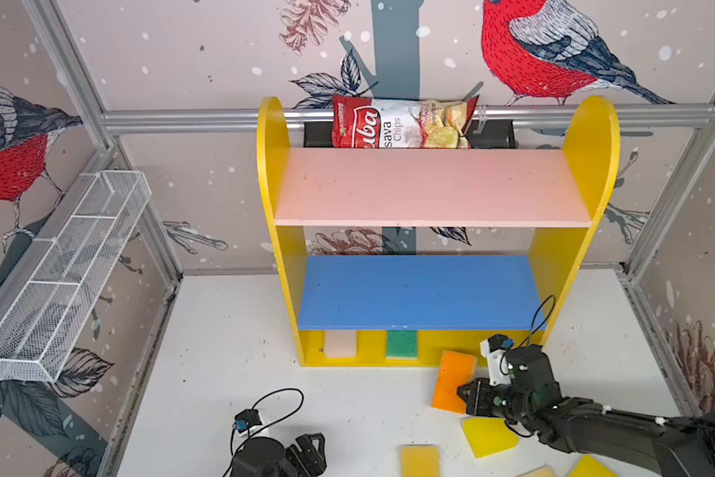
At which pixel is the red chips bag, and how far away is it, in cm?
(357, 120), 87.8 cm
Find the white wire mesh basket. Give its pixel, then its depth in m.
(32, 339), 0.707 m
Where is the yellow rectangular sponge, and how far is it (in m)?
(421, 466), 0.905 m
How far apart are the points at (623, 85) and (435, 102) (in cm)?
38.0
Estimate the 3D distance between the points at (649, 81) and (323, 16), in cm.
61.9
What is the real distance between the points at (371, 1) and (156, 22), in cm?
40.9
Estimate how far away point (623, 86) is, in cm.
93.0
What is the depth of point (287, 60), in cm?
88.9
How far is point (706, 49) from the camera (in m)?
0.88
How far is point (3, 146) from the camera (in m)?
0.74
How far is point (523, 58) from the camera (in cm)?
89.9
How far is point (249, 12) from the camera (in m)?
0.83
